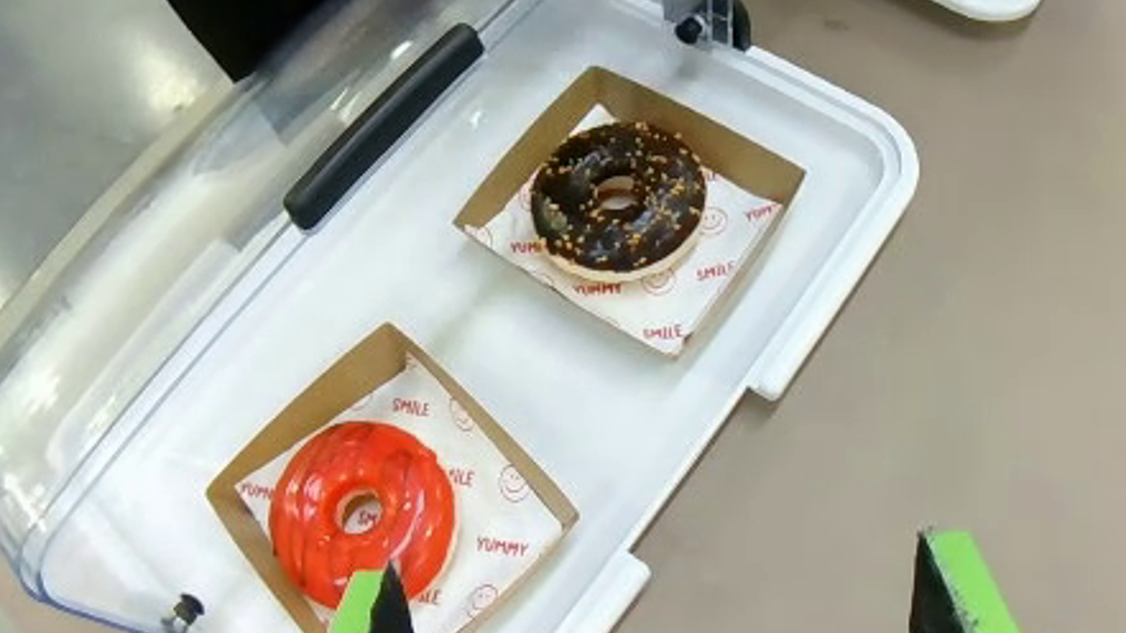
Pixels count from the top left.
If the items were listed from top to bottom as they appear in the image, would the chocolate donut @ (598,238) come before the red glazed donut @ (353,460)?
yes
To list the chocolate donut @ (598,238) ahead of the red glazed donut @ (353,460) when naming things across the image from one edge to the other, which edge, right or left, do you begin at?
right
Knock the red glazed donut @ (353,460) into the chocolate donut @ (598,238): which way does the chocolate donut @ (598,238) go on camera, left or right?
right
